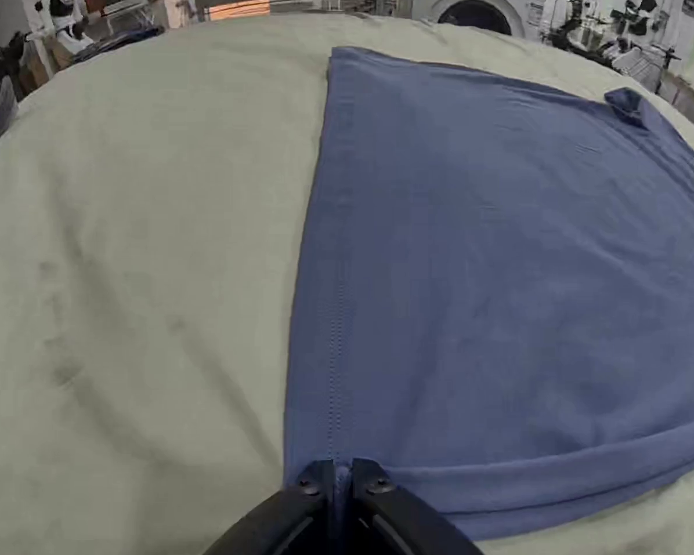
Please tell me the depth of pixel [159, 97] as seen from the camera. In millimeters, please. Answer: 278 millimetres
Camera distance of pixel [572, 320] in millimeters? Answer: 182 millimetres
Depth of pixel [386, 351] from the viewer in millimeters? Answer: 161 millimetres
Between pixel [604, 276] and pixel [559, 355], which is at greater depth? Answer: pixel [604, 276]
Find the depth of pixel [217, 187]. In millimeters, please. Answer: 185 millimetres
